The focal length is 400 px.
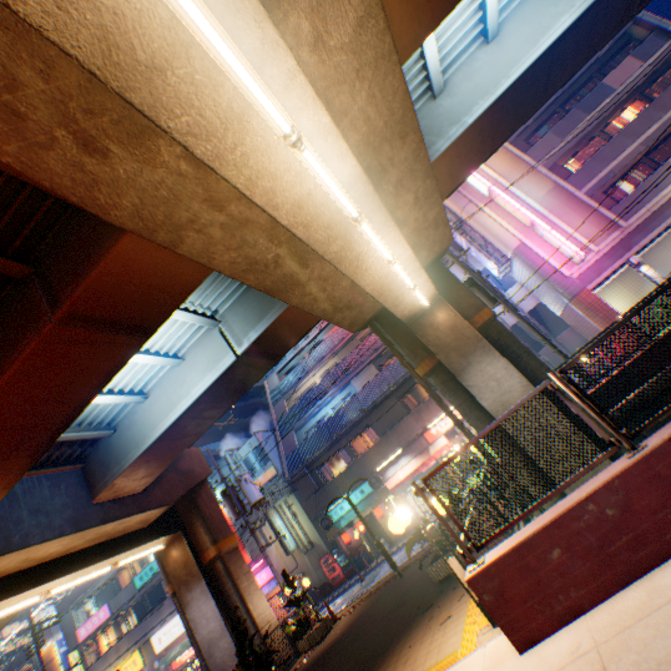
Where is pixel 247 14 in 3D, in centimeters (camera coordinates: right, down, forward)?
(-82, -298, 354)

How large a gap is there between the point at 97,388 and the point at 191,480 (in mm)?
9666

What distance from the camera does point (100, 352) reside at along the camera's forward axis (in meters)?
7.81

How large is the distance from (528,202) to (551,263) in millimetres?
4303

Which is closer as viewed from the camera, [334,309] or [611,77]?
[334,309]

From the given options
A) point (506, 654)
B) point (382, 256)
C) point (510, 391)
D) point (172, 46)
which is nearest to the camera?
point (172, 46)

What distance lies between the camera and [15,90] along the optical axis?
363cm

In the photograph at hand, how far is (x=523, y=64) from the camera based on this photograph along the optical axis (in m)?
9.70

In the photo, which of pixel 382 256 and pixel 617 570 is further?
pixel 382 256

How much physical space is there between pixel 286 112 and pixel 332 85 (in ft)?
4.43

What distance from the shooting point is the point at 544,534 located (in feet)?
17.2

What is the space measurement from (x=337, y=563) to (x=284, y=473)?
7338 mm

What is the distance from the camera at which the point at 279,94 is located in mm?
4370

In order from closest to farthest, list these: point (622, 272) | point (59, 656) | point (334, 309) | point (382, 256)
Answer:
point (382, 256)
point (334, 309)
point (622, 272)
point (59, 656)

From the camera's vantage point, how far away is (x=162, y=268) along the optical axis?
719 cm

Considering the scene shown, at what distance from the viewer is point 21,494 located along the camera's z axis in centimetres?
1118

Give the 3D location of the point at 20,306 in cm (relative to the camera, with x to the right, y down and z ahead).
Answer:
(-581, -54, 699)

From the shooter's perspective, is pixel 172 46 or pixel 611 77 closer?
pixel 172 46

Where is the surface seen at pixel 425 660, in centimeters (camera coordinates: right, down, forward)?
(147, 537, 694)

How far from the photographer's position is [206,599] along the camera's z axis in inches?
617

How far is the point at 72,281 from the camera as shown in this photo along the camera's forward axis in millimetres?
6523

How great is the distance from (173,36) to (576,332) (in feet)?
102

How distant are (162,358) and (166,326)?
1168 mm
